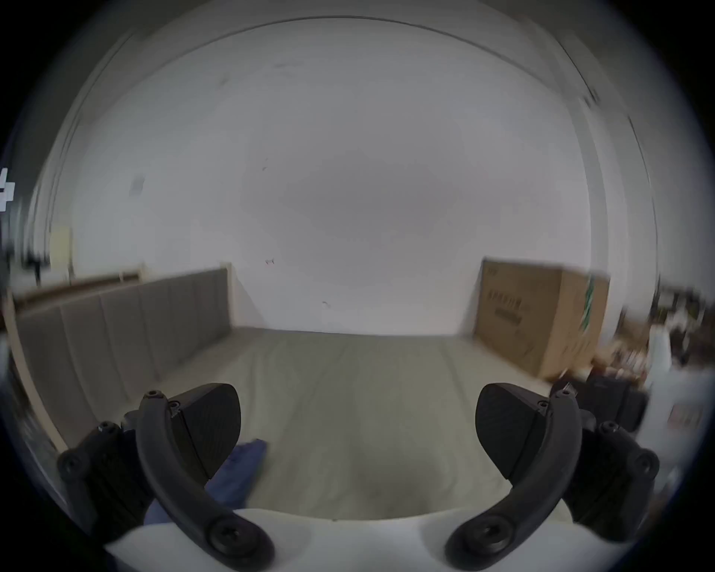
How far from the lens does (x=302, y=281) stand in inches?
44.52

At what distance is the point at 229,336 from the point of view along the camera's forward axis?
984 mm

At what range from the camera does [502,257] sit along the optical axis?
1127 millimetres

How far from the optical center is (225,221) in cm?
106.1

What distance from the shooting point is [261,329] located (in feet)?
3.72

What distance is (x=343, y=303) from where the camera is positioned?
115.3 centimetres

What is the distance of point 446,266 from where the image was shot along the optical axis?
1133 millimetres

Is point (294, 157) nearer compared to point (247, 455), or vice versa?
point (247, 455)

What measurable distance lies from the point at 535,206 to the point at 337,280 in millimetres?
1452

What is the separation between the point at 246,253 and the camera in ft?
3.60

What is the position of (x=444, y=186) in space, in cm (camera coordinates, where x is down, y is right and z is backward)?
(-57.4, 49.1, -105.8)

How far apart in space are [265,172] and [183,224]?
0.66m

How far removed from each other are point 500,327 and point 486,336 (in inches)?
5.88

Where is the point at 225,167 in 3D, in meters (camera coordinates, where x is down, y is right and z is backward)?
(-0.736, -0.818, -1.005)

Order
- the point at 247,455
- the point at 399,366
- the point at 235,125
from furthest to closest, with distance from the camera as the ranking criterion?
1. the point at 235,125
2. the point at 399,366
3. the point at 247,455

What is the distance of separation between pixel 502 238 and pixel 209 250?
1813mm

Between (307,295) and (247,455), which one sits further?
(307,295)

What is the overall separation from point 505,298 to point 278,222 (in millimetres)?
1290

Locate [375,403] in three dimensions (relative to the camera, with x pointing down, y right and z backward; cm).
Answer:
(35.5, 5.4, -57.9)

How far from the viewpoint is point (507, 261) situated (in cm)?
93.7

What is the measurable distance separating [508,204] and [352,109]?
3.695ft

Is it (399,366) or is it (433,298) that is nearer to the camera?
(399,366)

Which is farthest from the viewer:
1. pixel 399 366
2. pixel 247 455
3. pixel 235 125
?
pixel 235 125
